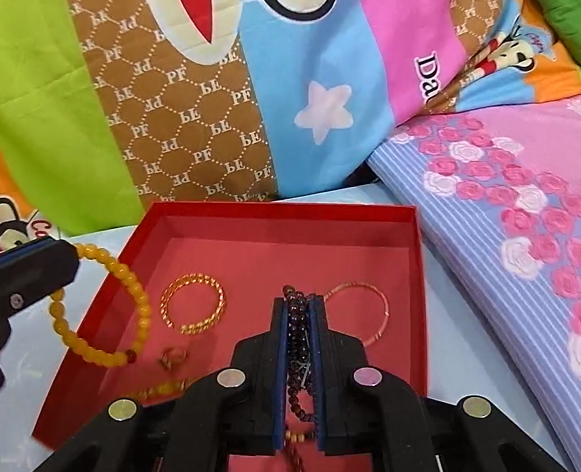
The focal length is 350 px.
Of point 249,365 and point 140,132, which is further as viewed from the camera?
point 140,132

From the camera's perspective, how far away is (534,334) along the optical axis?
182mm

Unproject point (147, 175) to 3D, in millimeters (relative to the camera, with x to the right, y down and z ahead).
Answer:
(-141, -58, 323)

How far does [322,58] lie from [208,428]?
0.309m

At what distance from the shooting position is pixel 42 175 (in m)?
0.303

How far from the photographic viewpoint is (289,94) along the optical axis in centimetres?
29.6

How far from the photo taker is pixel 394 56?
0.313 metres

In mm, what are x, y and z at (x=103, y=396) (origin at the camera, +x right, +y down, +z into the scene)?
(-151, 130, 233)

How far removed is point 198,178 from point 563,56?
592 mm

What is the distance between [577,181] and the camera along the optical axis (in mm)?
261

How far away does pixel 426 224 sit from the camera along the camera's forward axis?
0.280 metres

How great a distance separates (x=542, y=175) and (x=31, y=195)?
0.543 metres

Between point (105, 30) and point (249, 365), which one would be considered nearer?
point (249, 365)

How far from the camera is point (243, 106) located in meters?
0.296

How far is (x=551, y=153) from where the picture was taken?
29.7 centimetres

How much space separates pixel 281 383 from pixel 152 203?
0.301 m

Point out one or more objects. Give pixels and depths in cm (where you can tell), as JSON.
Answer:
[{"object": "small ring", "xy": [173, 356]}, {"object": "dark red bead bracelet", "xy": [298, 335]}, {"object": "gold twisted bangle", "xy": [193, 301]}, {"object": "hanging yellow bracelet", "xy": [132, 288]}, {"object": "red open box", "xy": [241, 216], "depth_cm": 31.0}, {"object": "thin gold hoop", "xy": [369, 307]}]

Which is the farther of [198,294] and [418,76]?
[418,76]
